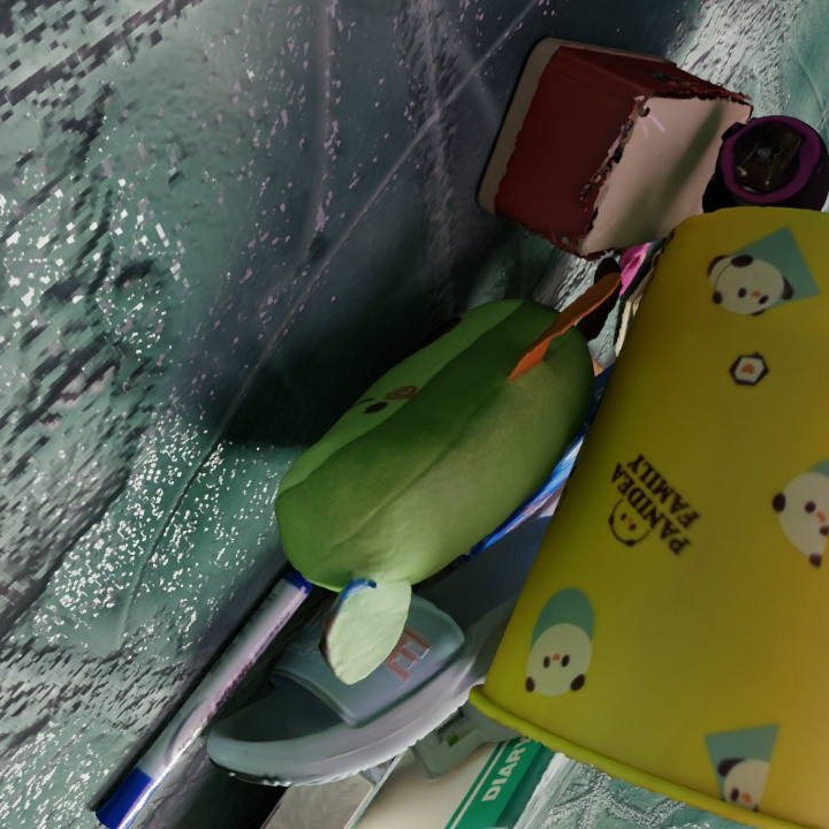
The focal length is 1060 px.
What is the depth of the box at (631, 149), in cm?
53.3
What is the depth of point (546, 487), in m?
0.654
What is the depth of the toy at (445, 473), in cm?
48.9
